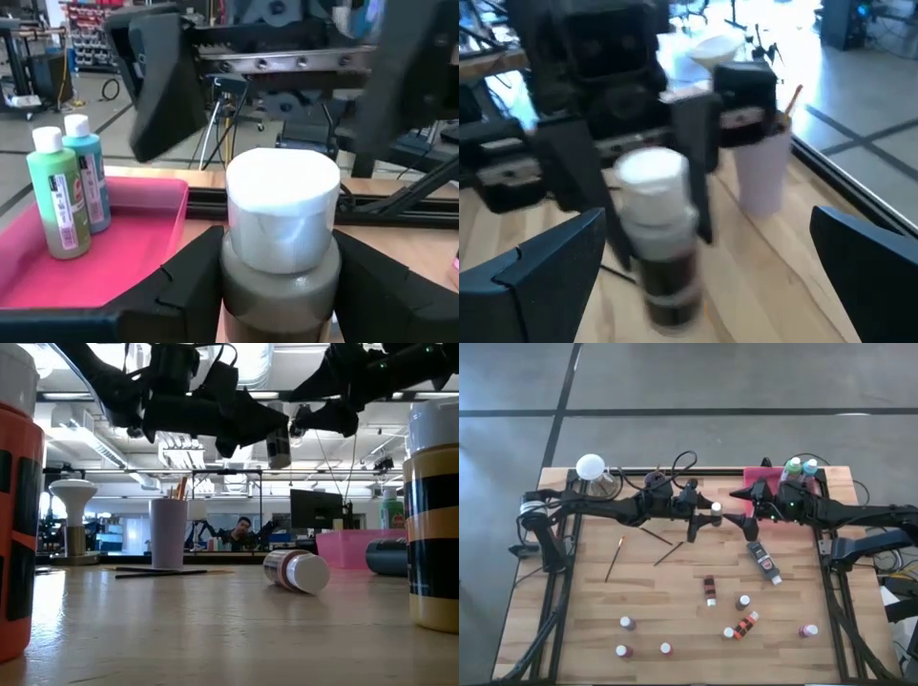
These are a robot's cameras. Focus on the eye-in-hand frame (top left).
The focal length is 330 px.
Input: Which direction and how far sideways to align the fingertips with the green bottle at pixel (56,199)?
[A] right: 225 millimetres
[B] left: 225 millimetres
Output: [B]
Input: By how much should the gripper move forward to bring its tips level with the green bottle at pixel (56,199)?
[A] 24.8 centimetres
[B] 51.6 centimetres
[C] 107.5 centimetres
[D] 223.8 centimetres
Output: [A]
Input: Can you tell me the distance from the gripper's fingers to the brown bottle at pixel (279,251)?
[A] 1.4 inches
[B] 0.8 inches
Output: [A]
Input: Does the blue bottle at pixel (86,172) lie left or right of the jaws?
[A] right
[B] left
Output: [B]
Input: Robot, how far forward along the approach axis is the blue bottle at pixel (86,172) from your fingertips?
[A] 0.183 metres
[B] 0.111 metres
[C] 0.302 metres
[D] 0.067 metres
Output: [C]
